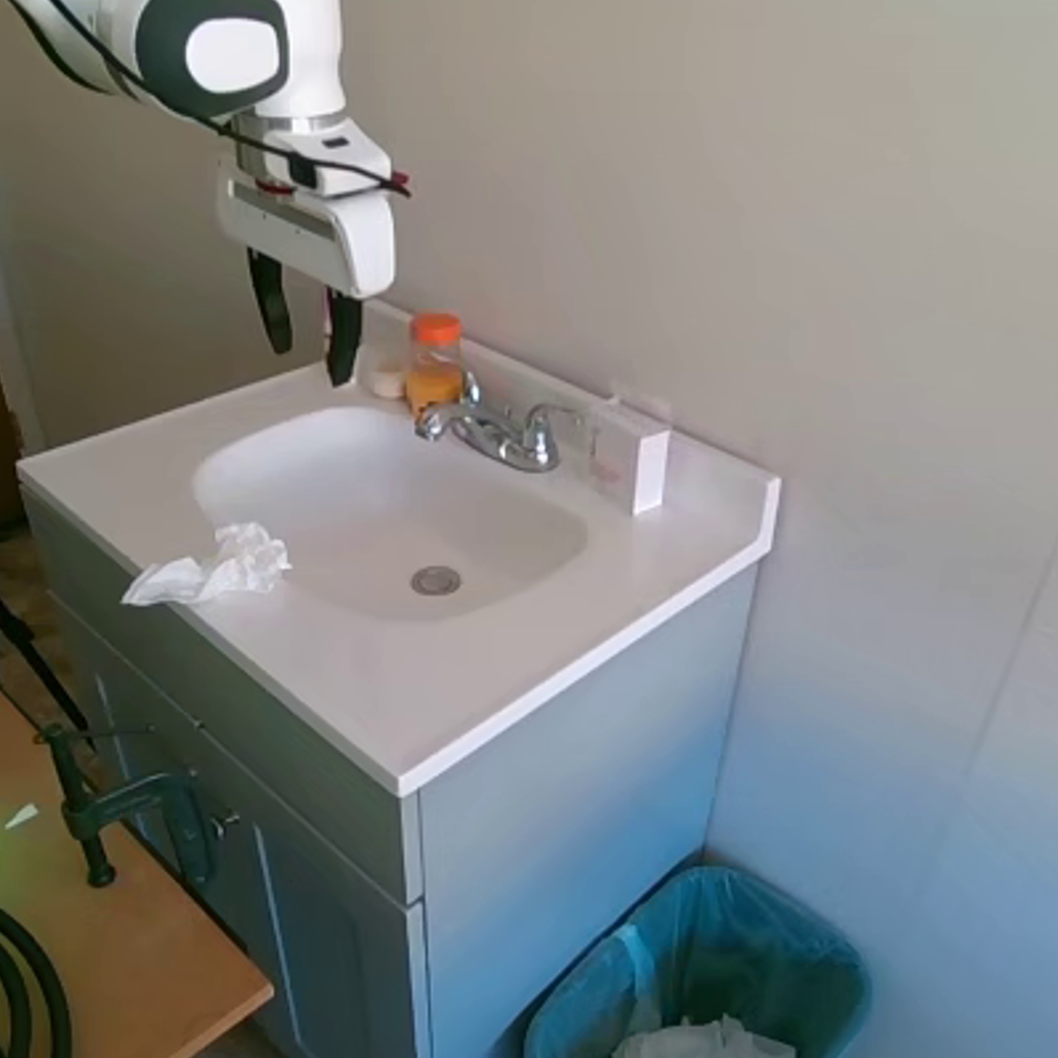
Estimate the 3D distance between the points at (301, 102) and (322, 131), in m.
0.03
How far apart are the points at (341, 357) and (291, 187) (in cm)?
14.1
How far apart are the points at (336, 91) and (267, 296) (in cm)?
19.7
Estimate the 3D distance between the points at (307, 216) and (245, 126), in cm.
7.6
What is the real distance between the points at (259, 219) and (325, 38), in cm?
16.4
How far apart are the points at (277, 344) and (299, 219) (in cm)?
14.4
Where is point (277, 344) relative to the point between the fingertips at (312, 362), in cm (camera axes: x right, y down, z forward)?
-3.4, -2.0, 1.4
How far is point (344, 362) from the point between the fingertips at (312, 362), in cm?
5.3
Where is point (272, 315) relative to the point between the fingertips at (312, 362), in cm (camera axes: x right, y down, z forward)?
-3.4, -4.2, -0.5
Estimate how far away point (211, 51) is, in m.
0.69
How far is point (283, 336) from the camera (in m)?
0.95
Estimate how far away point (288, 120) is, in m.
0.77
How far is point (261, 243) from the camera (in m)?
0.88
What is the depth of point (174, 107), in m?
0.70
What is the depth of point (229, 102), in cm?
71.4
